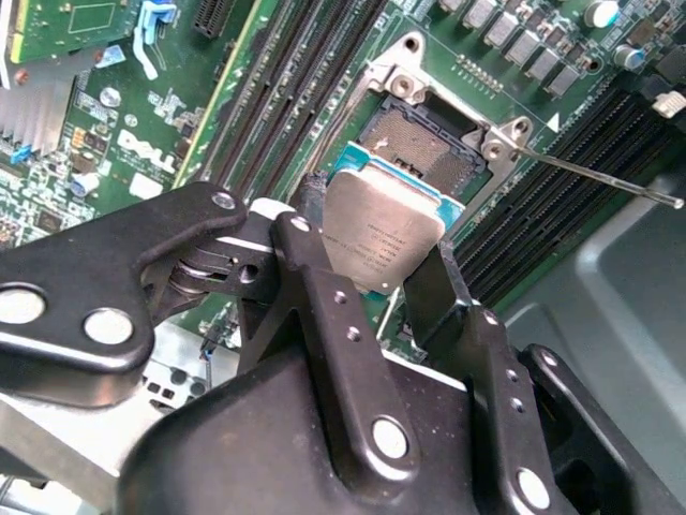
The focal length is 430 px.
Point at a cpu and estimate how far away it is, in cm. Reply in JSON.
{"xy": [386, 230], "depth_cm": 14.5}
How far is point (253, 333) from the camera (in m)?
0.10
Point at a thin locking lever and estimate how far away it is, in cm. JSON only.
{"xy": [590, 173], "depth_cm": 13.5}
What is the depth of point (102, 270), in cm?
6.7
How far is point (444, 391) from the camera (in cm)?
8.7
